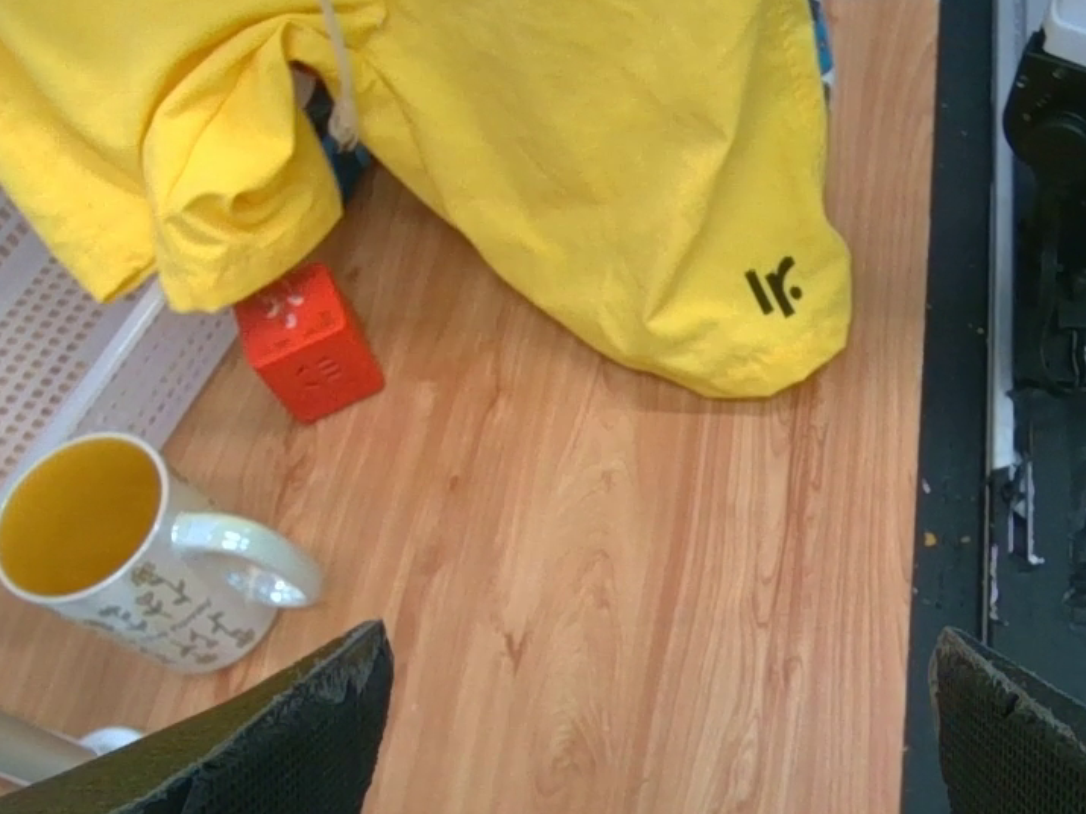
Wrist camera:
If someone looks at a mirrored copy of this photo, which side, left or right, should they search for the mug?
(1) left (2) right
2
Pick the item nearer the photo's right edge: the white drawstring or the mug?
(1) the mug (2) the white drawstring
2
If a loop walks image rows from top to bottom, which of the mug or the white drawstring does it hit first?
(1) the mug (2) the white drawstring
2
